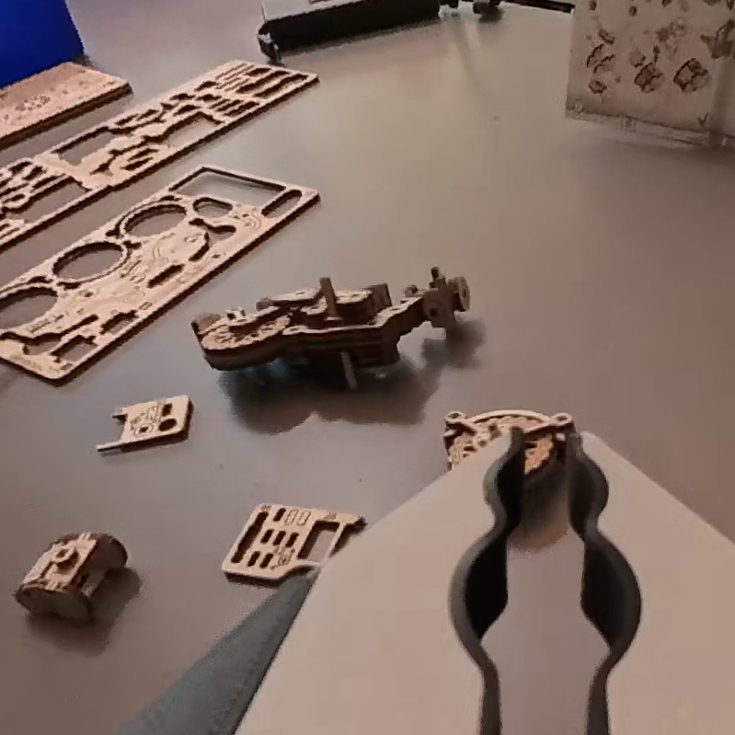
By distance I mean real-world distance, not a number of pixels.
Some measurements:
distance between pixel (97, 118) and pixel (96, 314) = 265 mm
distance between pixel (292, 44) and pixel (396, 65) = 104 mm
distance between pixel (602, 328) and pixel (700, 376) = 48 mm
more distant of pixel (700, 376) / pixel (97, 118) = pixel (97, 118)
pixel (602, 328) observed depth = 288 mm
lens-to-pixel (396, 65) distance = 564 mm
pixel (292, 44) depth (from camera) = 633 mm
